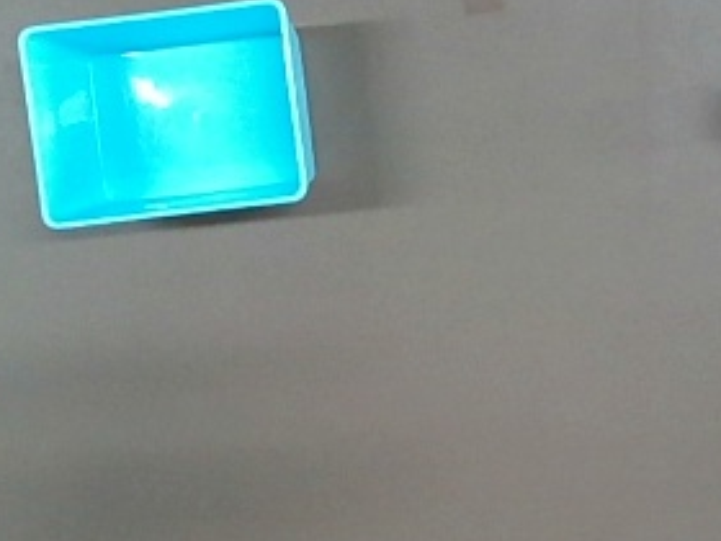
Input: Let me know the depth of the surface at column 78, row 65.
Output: 0.604 m
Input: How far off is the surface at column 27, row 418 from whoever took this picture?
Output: 0.649 m
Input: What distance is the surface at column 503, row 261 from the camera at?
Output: 0.599 m
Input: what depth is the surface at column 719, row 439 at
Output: 0.599 m
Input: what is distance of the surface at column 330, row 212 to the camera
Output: 0.607 m
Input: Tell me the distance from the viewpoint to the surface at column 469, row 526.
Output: 0.626 m
